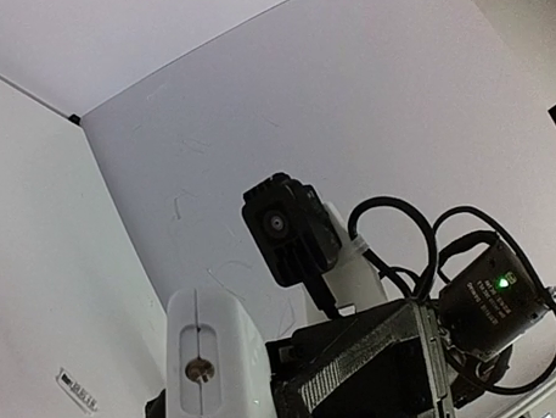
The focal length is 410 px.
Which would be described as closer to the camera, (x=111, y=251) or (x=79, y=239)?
(x=79, y=239)

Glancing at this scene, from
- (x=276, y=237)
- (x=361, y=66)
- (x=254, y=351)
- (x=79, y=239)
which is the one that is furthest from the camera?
(x=361, y=66)

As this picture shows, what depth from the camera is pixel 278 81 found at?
2.817 ft

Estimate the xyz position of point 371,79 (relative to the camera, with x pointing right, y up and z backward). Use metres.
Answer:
(0.206, 0.274, -0.850)

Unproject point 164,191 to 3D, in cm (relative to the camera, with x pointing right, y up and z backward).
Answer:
(-23.6, 3.5, -84.3)

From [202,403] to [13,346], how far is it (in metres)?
0.370

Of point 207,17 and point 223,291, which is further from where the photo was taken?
point 207,17

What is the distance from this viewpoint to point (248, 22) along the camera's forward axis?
2.867 feet

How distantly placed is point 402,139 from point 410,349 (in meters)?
0.737

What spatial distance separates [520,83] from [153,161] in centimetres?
85.7

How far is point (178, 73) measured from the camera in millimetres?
869

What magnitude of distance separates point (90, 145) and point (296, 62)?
49.5cm

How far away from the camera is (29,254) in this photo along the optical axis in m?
0.436

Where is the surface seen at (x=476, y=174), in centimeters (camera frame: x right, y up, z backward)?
(42.5, 6.8, -81.9)

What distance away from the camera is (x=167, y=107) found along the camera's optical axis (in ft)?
2.828

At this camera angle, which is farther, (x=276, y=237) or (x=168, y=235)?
(x=168, y=235)

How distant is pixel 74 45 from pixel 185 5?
227 mm

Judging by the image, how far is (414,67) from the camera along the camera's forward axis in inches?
33.39

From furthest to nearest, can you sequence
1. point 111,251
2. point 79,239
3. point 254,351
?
point 111,251 > point 79,239 > point 254,351

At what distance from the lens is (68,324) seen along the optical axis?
1.454ft

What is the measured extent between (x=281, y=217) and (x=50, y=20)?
0.593m

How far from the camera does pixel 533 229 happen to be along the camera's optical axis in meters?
0.799

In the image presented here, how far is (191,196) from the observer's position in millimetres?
841
